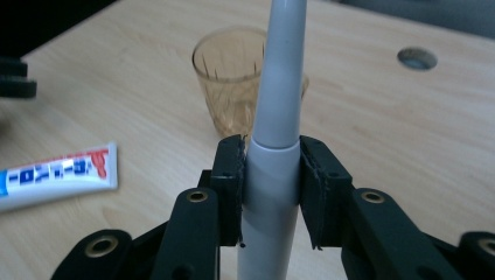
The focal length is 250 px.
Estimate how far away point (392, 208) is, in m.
0.065
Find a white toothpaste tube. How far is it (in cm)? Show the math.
Position in the image: (77, 173)
Edges: (54, 158), (62, 197)
Size in the image = sqrt((62 - 54)^2 + (197 - 158)^2) = 40 px
Actual size: about 4.3 cm
Depth = focal length * actual size / size in the image = 250 * 4.3 / 40 = 26.9 cm
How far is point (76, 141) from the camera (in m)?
0.316
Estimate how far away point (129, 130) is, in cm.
31.9
